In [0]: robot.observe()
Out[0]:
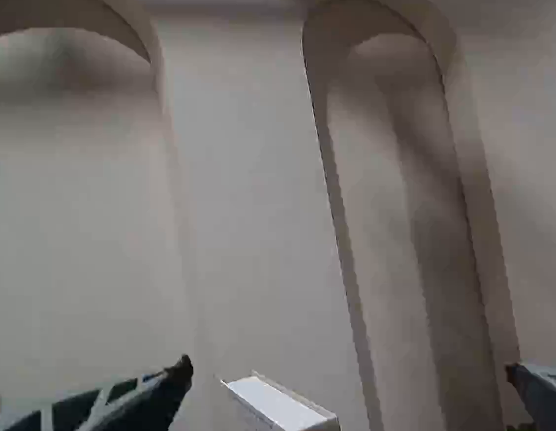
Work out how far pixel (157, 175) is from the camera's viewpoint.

It's 1.69 m away.

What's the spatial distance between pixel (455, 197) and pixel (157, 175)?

It's about 1.30 m.

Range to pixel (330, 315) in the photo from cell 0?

It's about 1.64 m away.

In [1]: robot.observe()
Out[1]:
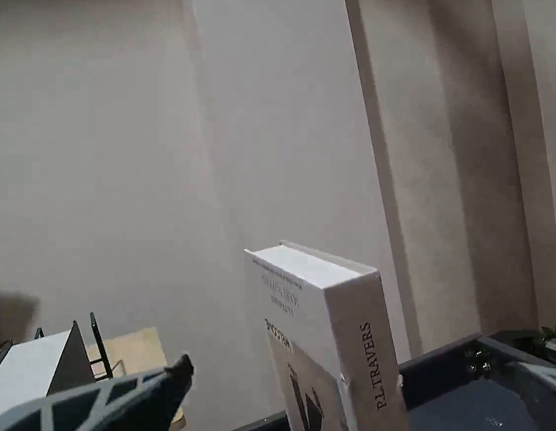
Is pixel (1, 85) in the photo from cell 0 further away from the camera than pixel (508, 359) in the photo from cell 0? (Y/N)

N

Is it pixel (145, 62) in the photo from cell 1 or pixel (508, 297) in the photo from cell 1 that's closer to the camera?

Pixel (145, 62) in the photo from cell 1 is in front.

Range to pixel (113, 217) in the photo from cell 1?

I'd say 1.57 m.

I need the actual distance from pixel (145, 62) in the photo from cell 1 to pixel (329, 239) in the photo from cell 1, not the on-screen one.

0.81 m or so.

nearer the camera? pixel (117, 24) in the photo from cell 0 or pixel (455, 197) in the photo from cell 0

It's pixel (117, 24) in the photo from cell 0.

